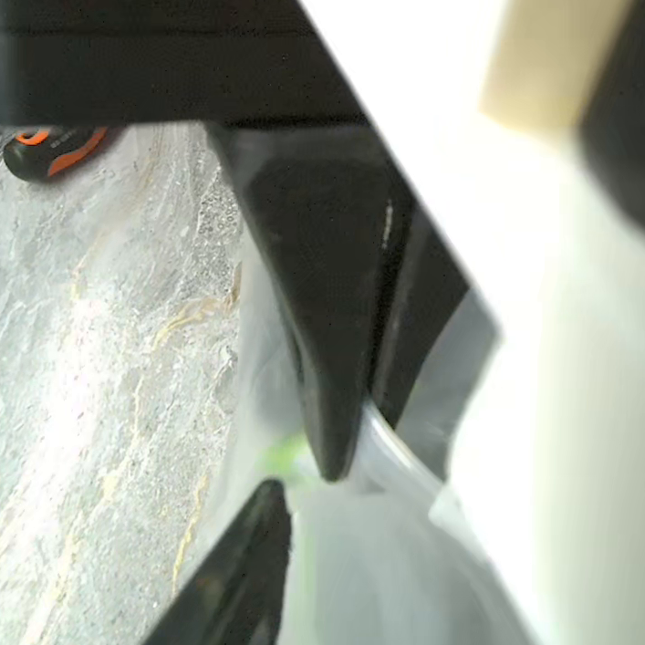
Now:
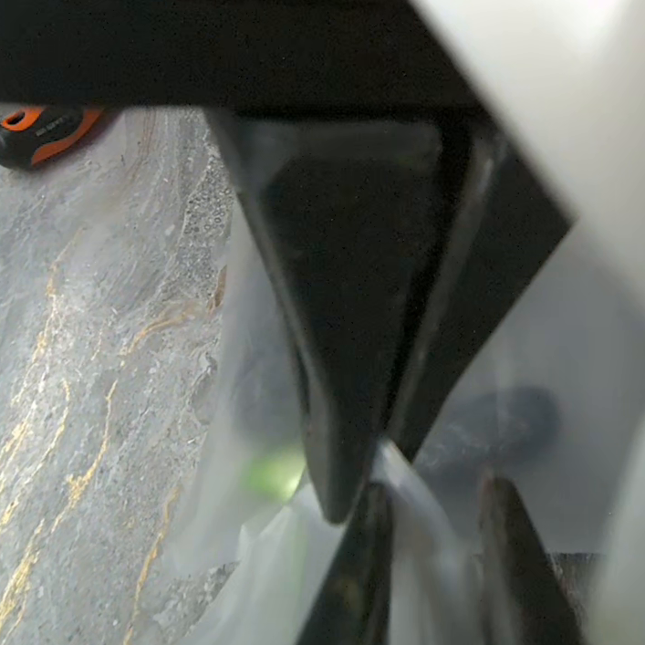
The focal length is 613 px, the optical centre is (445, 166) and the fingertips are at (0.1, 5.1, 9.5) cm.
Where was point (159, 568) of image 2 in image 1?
[193, 552]
